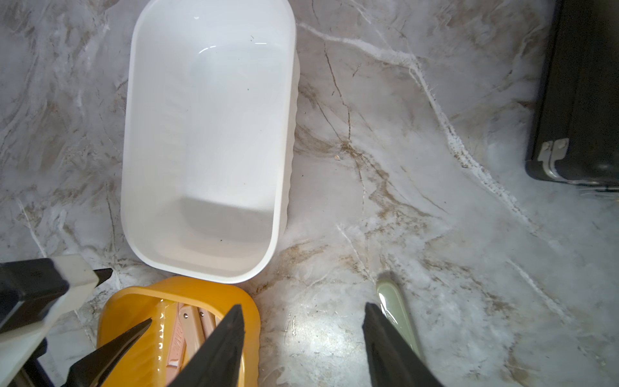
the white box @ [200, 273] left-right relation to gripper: Left.
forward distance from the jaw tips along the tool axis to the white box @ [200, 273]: 8.2 cm.
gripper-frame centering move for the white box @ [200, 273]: Left 9.6 cm, then down 6.1 cm.
